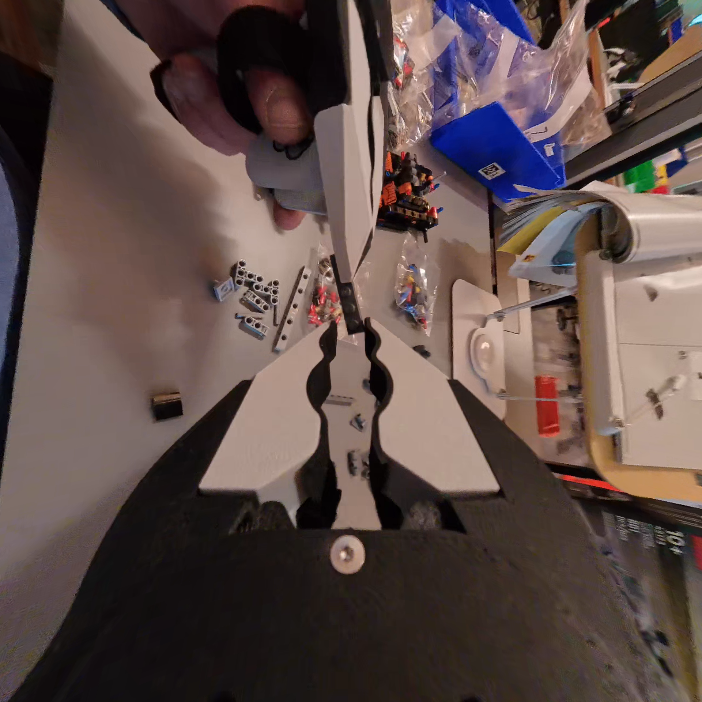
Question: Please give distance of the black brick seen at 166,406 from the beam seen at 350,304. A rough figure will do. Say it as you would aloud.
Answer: Fifteen centimetres

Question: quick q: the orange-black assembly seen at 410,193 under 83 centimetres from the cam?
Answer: Yes

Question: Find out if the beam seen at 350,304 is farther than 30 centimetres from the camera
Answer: No

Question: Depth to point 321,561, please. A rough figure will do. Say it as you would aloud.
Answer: Five centimetres

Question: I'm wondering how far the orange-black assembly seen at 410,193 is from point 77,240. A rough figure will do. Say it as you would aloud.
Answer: Thirty centimetres

